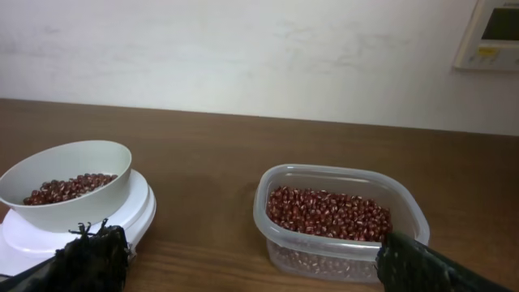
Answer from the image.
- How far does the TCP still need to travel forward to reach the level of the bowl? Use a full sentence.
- The fingertips would draw even with the bowl after a forward move of 8.0 inches.
